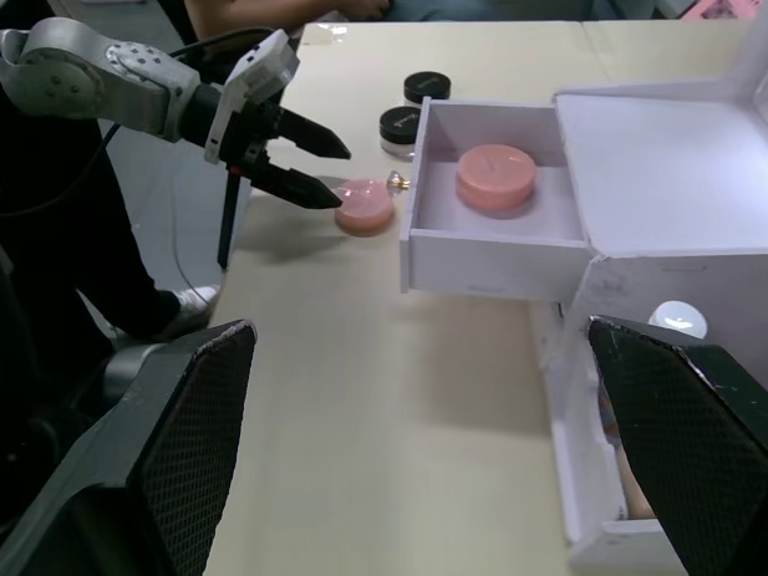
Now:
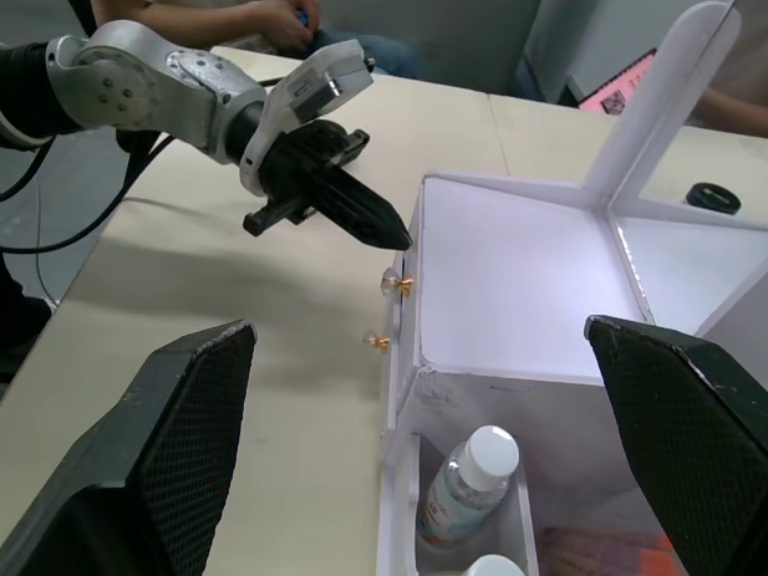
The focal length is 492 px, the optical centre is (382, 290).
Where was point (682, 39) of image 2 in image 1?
out of view
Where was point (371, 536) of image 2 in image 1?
[548, 430]
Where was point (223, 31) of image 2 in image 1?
[305, 11]
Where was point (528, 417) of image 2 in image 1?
[699, 300]
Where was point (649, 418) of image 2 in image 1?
on the gripper
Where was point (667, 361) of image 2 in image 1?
on the gripper
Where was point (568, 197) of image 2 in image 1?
[708, 92]
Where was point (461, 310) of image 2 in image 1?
[623, 204]
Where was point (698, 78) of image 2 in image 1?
out of view
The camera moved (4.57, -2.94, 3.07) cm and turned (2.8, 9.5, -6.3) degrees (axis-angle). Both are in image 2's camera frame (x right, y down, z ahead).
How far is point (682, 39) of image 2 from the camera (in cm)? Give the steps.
Match in image 1: out of view, so can't triangulate
Estimated depth ≈ 26.1 cm
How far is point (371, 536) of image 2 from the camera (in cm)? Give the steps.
Match in image 1: (548, 430)
Lens distortion: small
Without the rotation = (548, 430) rotated by (-2.8, -9.5, 6.3) degrees = (446, 463)
Disparity in x = 446 - 371 = 75 px
Pixels from centre = 446 - 382 = 64 px
Depth = (focal length · move right - pixels from centre · move ahead) / disparity = (492 · 4.57 - 64 · 3.07) / 75 = (2248.44 - 196.48) / 75 = 2051.96 / 75 = 27.4 cm
